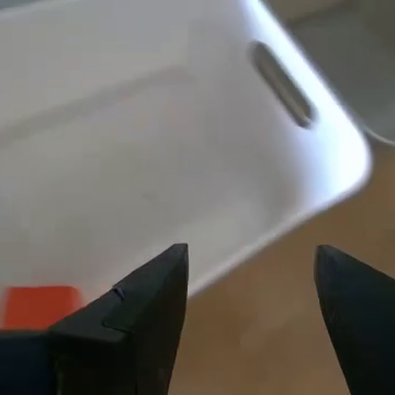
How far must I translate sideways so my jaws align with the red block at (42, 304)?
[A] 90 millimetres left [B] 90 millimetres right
[A] 90 millimetres left
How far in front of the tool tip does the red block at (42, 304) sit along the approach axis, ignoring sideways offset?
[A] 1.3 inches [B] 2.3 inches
[A] 1.3 inches
